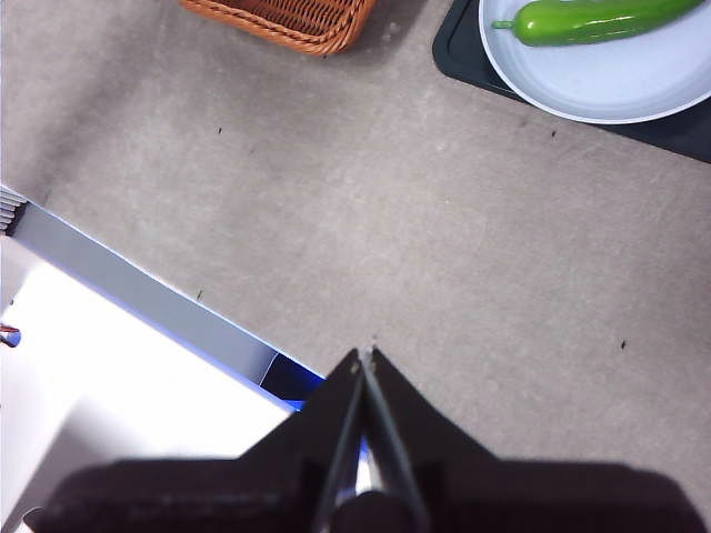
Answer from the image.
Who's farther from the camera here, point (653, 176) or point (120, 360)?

point (120, 360)

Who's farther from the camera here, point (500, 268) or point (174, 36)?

point (174, 36)

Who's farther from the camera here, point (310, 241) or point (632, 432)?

point (310, 241)

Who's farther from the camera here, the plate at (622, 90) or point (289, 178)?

point (289, 178)

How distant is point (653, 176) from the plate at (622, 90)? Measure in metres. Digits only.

0.068

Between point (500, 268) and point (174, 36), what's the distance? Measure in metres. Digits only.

0.407

